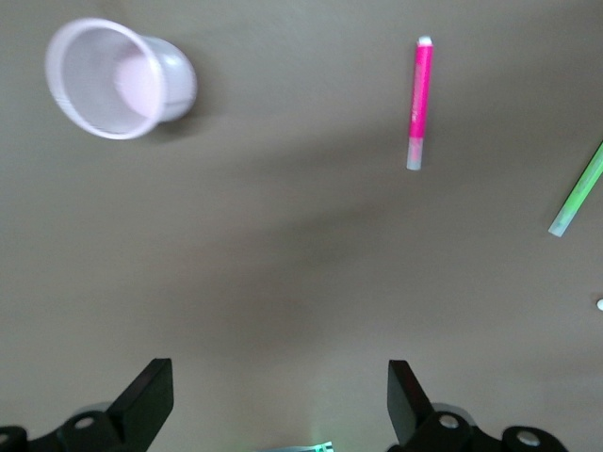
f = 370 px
The distance from the camera to point (443, 59) is thirty-seven centimetres.
The camera's distance to point (352, 367) comes out to fifty-three centimetres.
Along the camera's viewing axis, point (474, 84) is thirty-eight centimetres out.
Point (529, 223) is at a depth of forty-four centimetres.
As for point (528, 299) and point (64, 433), the farther away is point (528, 299).
